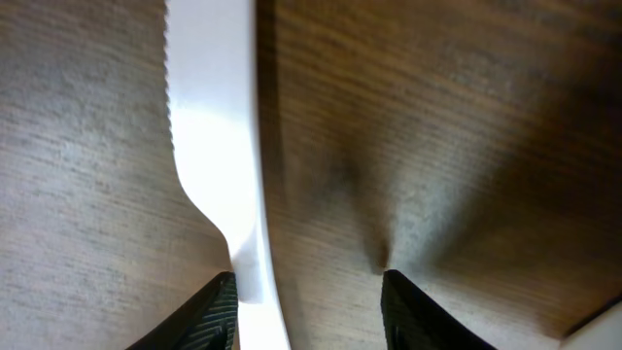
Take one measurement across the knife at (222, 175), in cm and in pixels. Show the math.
Real size ≈ 2.3 cm
Endpoints: (178, 180), (261, 171)
Size in pixels = √((261 − 178)² + (180 − 171)²) = 83 px
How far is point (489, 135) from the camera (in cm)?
7.5
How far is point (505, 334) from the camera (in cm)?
11.4
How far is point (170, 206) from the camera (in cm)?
9.1
